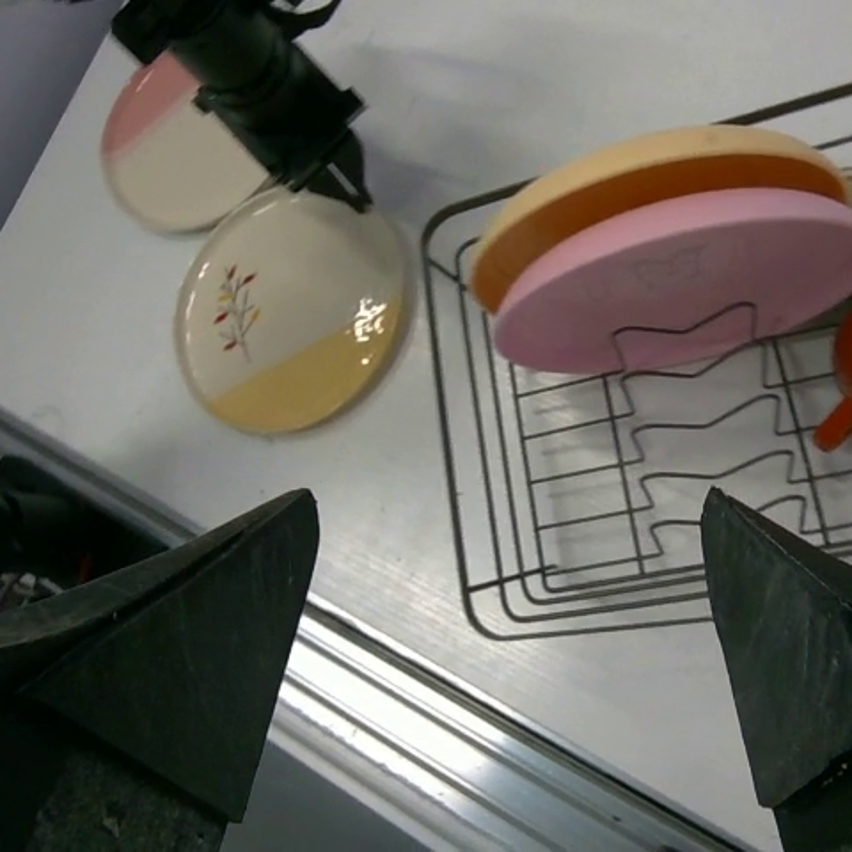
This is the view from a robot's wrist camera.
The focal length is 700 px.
Need the left-right offset of the orange plate @ (655, 167) wrt the fingertips. In centimeters, please.

5.4 centimeters right, roughly.

How far into the scene is the orange plate @ (655, 167), counting from the camera in centimeters?

The orange plate @ (655, 167) sits about 27.9 centimeters away.

How far is it from the fingertips to the dish rack @ (581, 474) in centimeters?

About 32.2 centimeters.

